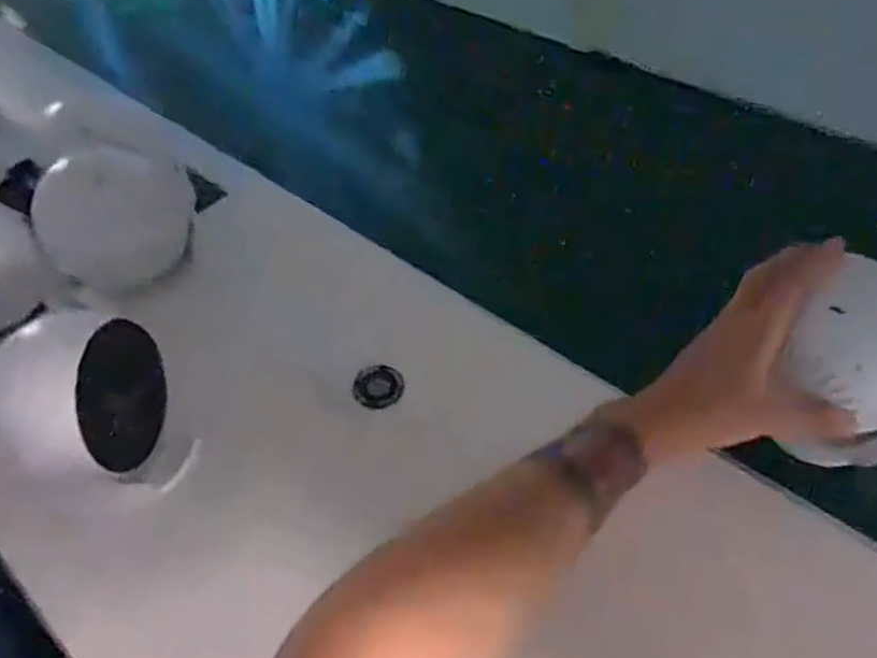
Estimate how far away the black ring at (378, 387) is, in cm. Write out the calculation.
Endpoints: (351, 387), (405, 387)
True size ~ 4.2 cm
Size in the image = 405 - 351 = 54 px
Focal length ~ 740 px
Distance = focal length * true size / size in the image = 740 * 4.2 / 54 = 57.6 cm
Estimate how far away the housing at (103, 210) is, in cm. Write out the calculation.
Endpoints: (29, 217), (195, 217)
True size ~ 14.6 cm
Size in the image = 195 - 29 = 166 px
Distance = focal length * true size / size in the image = 740 * 14.6 / 166 = 65.1 cm
